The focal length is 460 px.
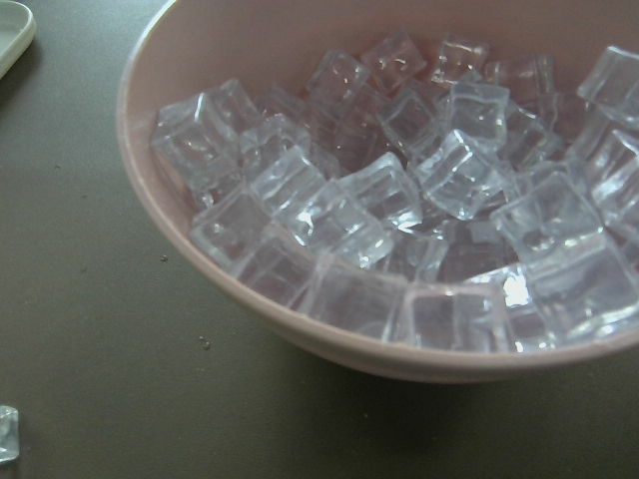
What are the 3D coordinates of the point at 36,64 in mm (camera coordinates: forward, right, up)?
(343, -210, 132)

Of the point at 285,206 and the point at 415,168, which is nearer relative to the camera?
the point at 285,206

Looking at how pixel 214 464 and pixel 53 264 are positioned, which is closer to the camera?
pixel 214 464

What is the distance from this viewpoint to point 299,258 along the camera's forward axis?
15.5cm

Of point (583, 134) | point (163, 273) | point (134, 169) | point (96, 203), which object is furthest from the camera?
point (96, 203)

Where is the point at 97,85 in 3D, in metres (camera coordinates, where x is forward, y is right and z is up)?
(0.325, -0.156, 0.110)

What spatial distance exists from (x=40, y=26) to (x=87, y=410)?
1.071ft

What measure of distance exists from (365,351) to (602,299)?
3.34 inches

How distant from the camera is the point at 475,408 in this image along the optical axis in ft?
0.637

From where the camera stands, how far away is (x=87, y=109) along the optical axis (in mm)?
311

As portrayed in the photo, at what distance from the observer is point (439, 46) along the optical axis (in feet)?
0.772

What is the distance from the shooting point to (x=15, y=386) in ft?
0.677

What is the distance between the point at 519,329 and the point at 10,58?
1.258 feet

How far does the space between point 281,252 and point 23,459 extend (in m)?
0.141

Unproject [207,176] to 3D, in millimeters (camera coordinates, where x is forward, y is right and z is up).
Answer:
(177, -43, 25)

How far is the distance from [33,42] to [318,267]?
0.345 meters

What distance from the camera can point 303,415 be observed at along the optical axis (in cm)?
19.5

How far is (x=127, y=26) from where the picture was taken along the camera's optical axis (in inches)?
14.43

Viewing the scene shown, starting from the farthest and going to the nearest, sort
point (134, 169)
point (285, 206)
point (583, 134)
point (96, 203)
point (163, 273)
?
1. point (96, 203)
2. point (163, 273)
3. point (583, 134)
4. point (285, 206)
5. point (134, 169)

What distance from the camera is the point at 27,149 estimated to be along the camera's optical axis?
0.958ft

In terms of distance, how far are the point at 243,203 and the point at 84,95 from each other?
0.721 ft

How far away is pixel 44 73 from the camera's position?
336 mm

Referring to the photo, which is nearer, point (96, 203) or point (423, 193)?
point (423, 193)
